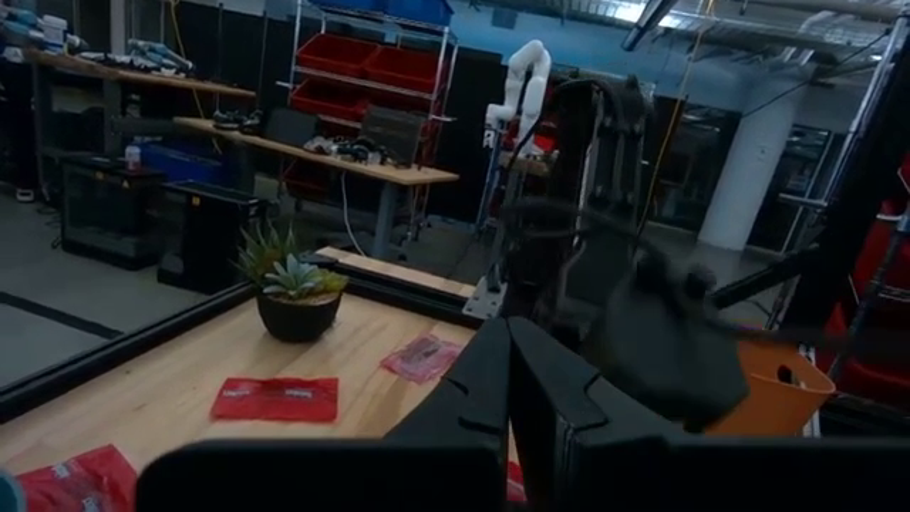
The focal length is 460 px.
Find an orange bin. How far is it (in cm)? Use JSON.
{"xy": [791, 388], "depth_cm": 43.8}
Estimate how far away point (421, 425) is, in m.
0.060
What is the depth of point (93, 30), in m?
3.393
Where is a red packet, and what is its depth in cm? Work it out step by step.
Location: (273, 398)
Endpoints: (215, 400), (336, 400)
Size in the image = 336 − 215 = 121 px
Actual size ≈ 11.1 cm
Depth = focal length × actual size / size in the image = 460 × 11.1 / 121 = 42.2 cm
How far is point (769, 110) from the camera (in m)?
4.079
